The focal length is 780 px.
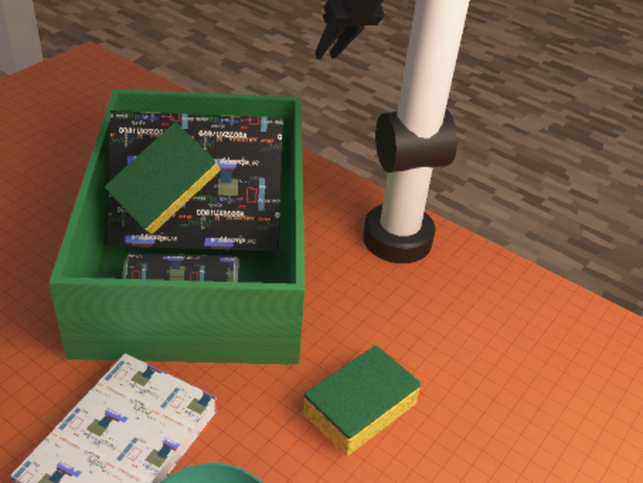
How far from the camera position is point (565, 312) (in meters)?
0.984

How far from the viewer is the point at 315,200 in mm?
1118

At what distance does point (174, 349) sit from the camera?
867mm

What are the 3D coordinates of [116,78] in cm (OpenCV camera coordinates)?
(-34.8, -27.7, 132.9)

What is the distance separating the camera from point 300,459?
0.799 metres

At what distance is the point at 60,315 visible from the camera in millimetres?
826

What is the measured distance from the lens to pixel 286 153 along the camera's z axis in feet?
3.767

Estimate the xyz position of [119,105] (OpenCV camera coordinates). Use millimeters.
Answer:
(-280, -189, 1085)

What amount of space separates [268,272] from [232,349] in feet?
0.499

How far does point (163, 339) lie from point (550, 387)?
0.438 meters

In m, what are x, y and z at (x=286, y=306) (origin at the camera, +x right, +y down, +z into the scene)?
(-0.037, 0.069, 0.828)

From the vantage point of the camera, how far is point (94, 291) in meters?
0.804

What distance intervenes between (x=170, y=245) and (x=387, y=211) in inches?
10.90

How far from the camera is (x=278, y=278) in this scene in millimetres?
990

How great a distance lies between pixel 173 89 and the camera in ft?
4.311

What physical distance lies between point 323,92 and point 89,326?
193.7 centimetres

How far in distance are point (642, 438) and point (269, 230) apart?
1.580 ft
